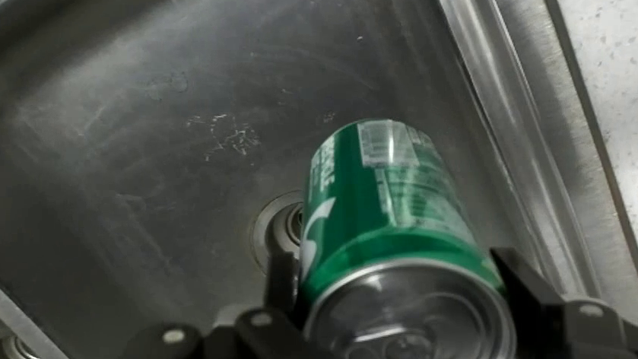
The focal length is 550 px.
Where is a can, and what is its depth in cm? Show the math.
Location: (398, 281)
Opposite edges: (308, 315), (472, 234)
Span in pixels = √((472 - 308)² + (315 - 234)²) = 183 px
Real span ≈ 4.7 cm
Depth = focal length × real span / span in pixels = 550 × 4.7 / 183 = 14.1 cm
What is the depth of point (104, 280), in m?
0.524
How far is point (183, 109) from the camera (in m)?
0.464
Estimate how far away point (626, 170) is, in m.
0.321
